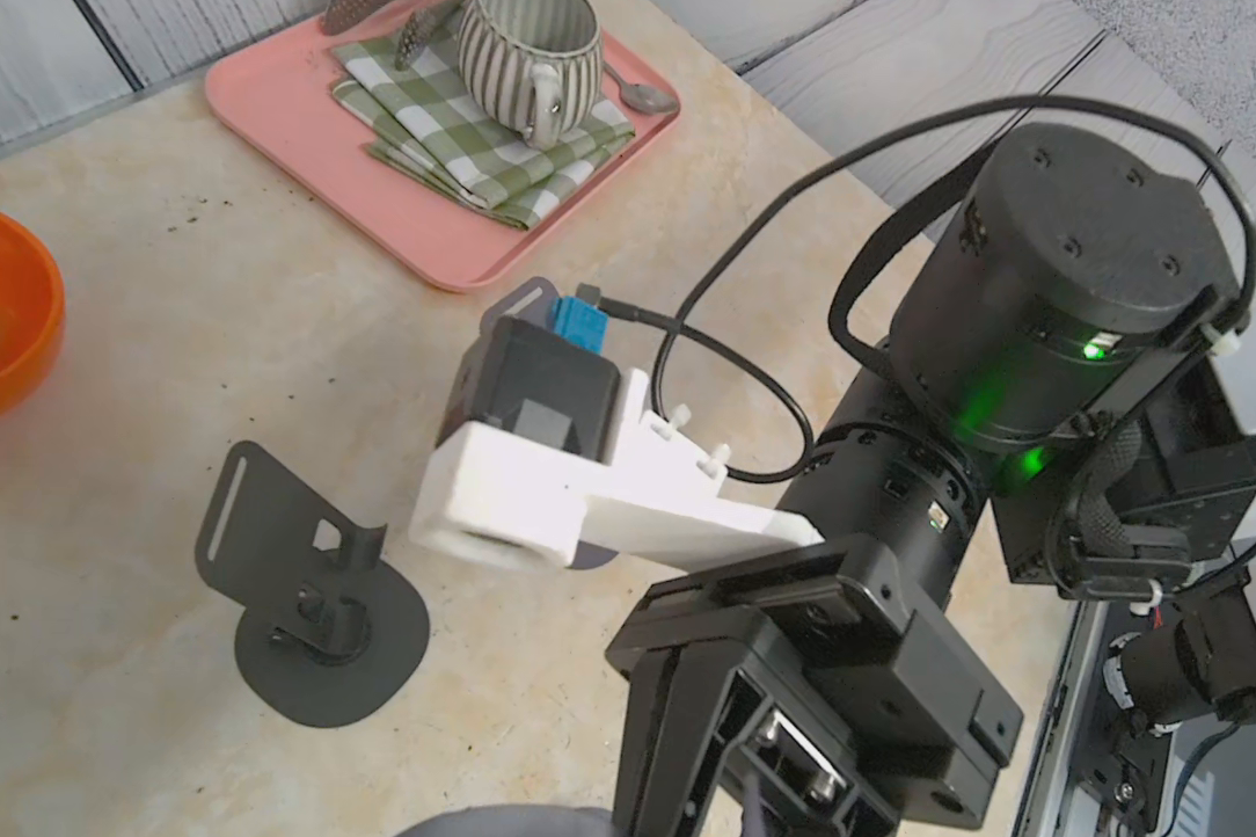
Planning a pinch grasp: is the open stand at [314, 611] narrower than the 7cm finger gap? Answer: No
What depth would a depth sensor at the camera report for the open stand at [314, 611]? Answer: The camera is 33.5cm from the open stand at [314, 611].
